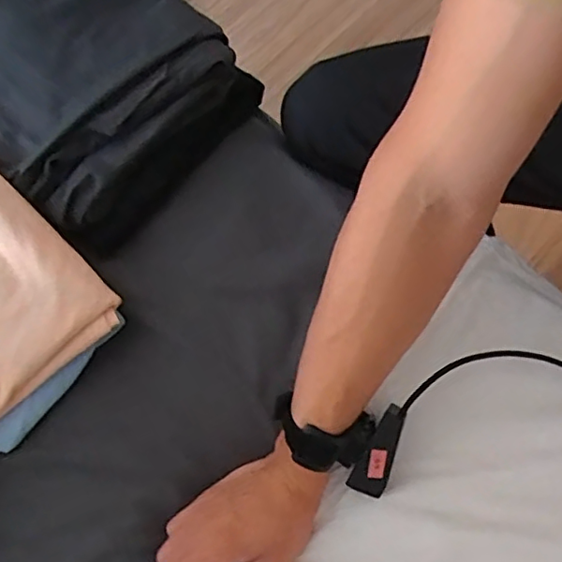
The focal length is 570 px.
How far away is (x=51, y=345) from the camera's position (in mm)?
495

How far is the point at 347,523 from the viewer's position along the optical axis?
45.6cm

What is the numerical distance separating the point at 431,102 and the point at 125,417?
368 millimetres

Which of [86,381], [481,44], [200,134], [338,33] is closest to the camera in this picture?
[481,44]

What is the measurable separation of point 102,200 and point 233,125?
162 millimetres

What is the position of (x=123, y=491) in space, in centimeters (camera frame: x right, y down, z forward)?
(-13.4, 17.9, 48.8)

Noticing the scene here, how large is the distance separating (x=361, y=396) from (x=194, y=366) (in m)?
0.17

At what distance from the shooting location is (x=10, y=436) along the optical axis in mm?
494

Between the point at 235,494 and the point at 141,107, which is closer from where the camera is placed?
the point at 235,494

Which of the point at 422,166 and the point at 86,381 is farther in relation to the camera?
the point at 86,381

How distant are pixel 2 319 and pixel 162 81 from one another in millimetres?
264

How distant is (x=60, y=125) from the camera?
54.6 cm

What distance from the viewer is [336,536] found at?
454 millimetres

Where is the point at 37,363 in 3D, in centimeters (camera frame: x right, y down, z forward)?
(-20.7, 7.1, 49.1)

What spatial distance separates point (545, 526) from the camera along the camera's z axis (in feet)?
1.43

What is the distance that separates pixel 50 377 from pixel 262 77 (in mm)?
875

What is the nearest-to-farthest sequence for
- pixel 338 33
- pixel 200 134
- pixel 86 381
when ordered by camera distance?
pixel 86 381
pixel 200 134
pixel 338 33

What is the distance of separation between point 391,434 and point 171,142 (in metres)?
0.34

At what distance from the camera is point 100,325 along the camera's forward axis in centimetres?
50.8

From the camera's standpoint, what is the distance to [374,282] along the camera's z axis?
355 millimetres

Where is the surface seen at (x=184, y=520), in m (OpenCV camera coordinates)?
(-0.078, 0.194, 0.463)

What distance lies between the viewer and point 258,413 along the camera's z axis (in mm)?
506

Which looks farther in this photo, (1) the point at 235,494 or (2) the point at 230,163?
(2) the point at 230,163
